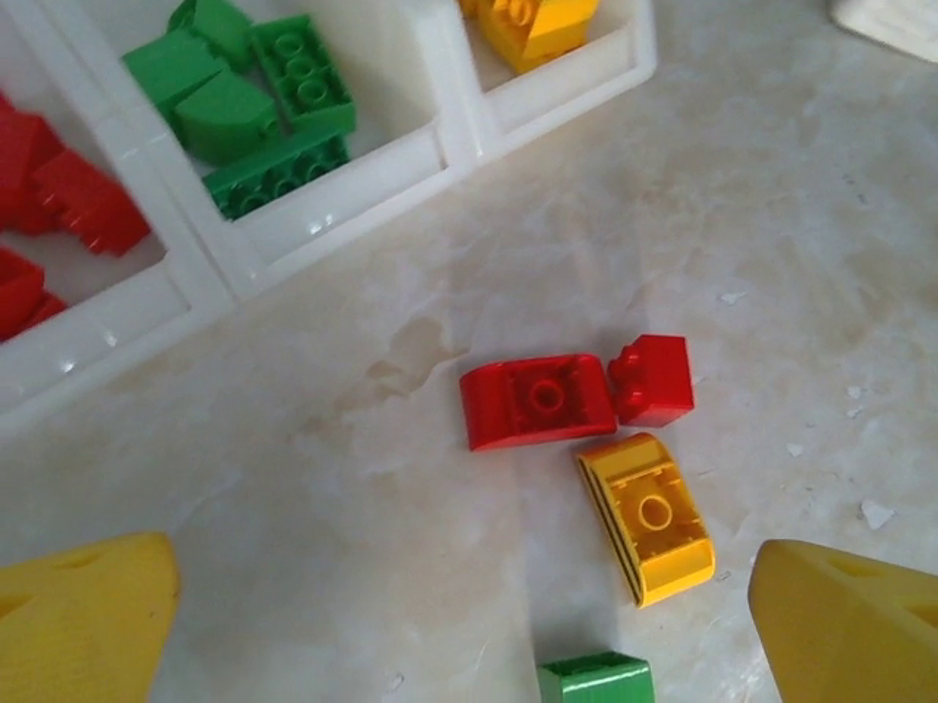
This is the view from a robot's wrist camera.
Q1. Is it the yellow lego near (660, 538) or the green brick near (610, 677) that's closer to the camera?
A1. The green brick.

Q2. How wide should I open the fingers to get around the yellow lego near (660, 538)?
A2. 3.5cm.

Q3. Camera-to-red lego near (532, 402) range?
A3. 23.1cm.

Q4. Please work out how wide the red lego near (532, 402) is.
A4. 3.4cm.

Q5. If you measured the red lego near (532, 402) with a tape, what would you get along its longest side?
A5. 5.9cm.

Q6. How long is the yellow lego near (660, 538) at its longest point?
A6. 5.9cm.

